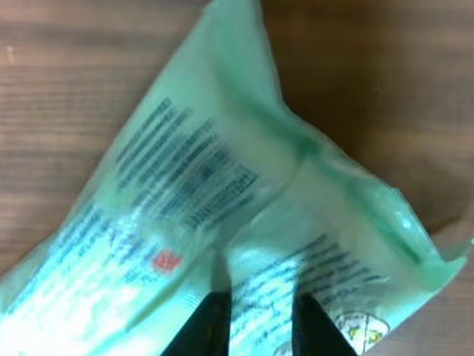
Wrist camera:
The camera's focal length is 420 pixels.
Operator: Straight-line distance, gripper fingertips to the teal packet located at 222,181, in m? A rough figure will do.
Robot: about 0.03 m
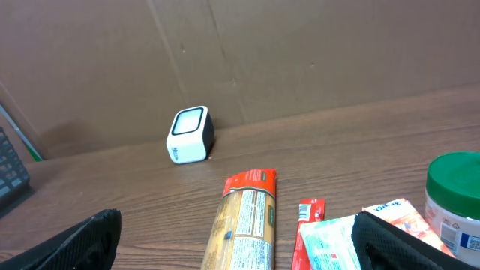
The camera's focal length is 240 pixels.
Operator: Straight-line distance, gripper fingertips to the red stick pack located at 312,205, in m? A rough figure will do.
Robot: about 0.26 m
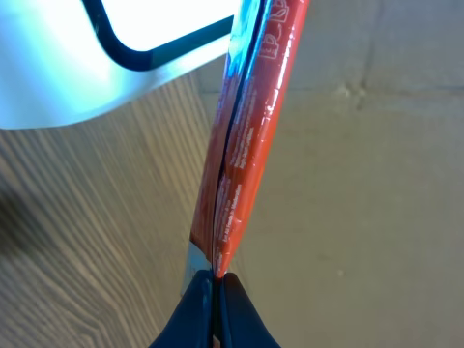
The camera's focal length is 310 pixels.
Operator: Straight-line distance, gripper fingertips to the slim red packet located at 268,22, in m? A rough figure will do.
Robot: about 0.07 m
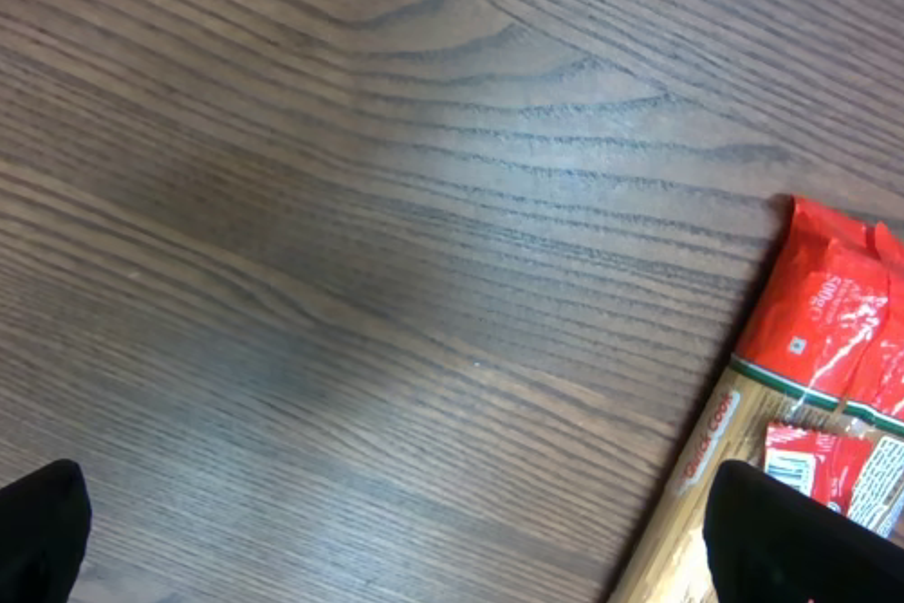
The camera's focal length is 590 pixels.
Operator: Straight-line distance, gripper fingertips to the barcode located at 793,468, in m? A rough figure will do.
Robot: about 0.19 m
